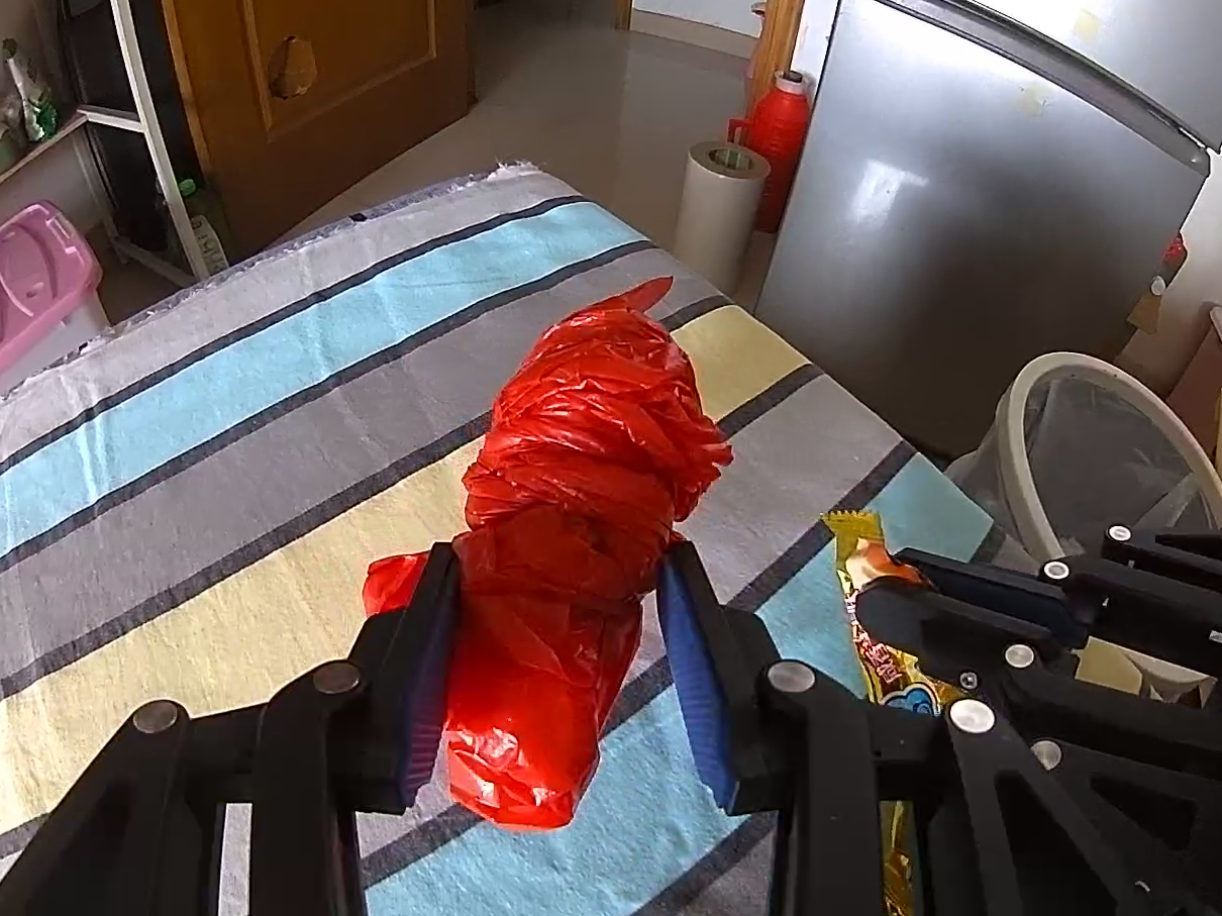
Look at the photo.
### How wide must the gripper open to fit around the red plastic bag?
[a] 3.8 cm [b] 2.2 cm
a

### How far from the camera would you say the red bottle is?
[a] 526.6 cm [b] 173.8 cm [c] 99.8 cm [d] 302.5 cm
c

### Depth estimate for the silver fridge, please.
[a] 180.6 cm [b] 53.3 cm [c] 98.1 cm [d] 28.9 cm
b

